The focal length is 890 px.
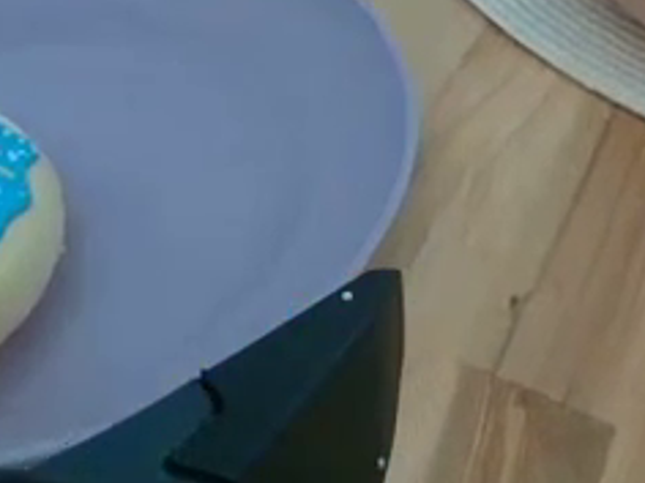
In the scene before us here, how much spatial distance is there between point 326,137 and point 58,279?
3.06 inches

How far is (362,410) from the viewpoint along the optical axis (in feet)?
0.294

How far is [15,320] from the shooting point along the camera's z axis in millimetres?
206

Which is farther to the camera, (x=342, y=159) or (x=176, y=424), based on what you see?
(x=342, y=159)

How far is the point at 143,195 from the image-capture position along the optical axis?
0.821 feet

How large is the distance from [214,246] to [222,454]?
0.570 feet

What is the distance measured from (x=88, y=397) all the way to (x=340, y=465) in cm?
13.6

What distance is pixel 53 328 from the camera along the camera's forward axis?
0.730ft

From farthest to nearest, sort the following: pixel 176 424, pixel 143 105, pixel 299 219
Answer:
pixel 143 105
pixel 299 219
pixel 176 424

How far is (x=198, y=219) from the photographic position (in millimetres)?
244

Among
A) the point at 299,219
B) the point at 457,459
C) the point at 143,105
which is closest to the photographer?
the point at 457,459

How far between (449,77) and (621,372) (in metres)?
0.118

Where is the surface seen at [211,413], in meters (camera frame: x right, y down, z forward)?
(-0.008, 0.013, 0.073)

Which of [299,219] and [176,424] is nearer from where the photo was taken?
[176,424]

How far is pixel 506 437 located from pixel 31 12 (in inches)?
7.81

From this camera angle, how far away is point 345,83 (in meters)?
0.263

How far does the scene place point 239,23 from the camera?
288mm

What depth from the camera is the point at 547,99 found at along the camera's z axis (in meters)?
0.283

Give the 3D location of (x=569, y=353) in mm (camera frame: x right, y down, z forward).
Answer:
(63, 29, 221)

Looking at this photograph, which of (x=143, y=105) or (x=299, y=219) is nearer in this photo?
(x=299, y=219)

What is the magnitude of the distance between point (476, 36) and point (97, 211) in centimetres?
13.9

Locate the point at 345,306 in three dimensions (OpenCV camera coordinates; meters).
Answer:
(0.003, 0.007, 0.095)

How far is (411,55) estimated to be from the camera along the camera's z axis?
0.971 ft
